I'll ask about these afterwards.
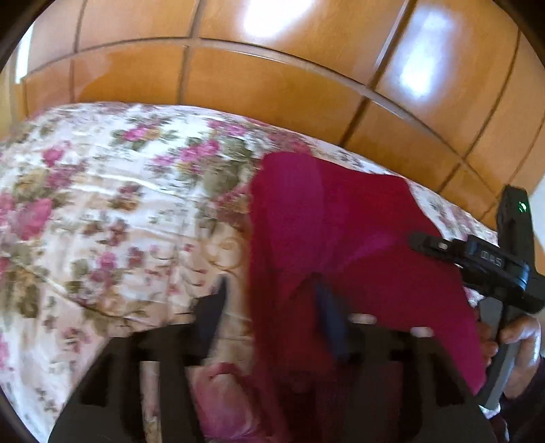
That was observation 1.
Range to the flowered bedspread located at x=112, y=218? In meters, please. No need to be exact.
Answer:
0.15
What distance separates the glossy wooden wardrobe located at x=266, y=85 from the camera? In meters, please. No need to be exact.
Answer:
0.37
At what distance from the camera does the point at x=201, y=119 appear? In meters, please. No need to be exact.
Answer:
0.30
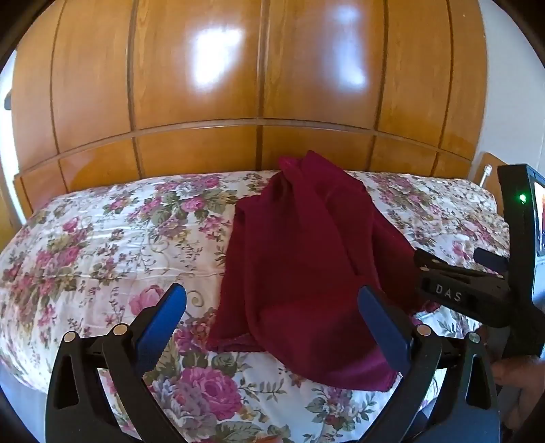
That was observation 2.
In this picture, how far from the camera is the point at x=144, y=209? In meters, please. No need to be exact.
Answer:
0.40
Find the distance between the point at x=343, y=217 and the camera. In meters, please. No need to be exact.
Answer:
0.27
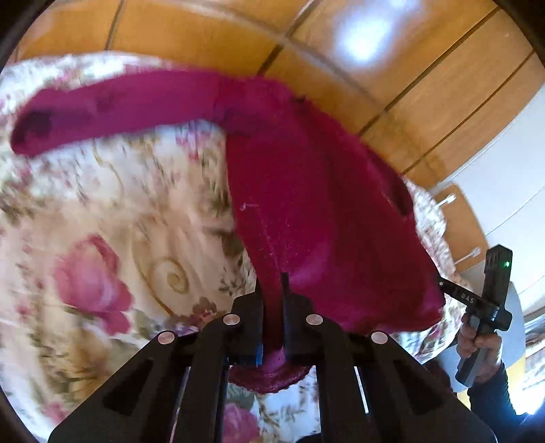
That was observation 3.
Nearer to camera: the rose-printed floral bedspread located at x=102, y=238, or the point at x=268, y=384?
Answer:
point at x=268, y=384
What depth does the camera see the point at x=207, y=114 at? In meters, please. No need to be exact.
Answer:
0.24
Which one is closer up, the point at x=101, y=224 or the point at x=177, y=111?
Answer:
point at x=101, y=224
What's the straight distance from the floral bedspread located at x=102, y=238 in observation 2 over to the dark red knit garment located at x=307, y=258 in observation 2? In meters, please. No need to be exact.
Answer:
0.39
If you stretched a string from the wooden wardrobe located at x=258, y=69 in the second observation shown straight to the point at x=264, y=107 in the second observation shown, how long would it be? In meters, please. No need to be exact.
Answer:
0.12
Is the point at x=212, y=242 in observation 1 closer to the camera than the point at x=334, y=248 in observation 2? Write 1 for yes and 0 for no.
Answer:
1
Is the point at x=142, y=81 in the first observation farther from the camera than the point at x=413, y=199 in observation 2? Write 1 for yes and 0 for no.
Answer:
0
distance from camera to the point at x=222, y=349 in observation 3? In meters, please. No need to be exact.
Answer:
0.06
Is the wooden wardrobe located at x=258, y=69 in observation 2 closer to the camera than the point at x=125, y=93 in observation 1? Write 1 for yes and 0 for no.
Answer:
0
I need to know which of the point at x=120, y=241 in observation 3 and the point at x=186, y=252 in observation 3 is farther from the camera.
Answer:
point at x=186, y=252 in observation 3
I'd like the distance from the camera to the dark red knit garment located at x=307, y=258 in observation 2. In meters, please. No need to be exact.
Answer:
0.26
